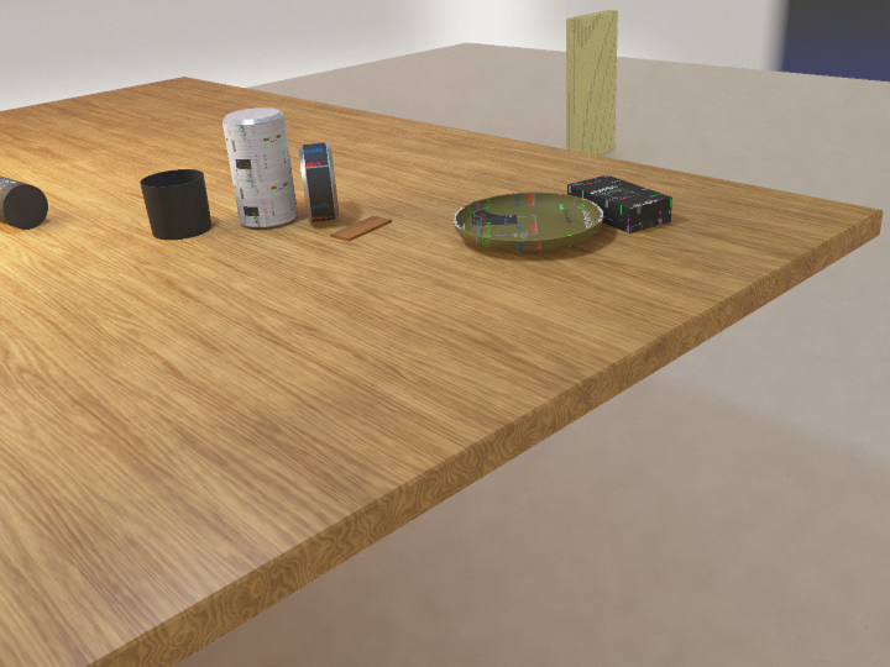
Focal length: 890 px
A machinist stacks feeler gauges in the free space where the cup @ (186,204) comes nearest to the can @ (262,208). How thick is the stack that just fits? 30 millimeters
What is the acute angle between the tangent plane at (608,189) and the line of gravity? 90°
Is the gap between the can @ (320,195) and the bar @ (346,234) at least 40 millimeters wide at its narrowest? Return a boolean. false
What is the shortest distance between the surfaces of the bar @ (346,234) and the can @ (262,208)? 69 millimeters
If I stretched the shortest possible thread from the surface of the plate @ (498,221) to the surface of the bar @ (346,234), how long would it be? 84 millimeters
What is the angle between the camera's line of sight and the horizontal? 26°
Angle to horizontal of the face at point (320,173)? 62°
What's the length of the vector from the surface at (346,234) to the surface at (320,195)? 51 millimeters
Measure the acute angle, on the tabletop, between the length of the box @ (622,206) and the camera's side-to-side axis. 61°
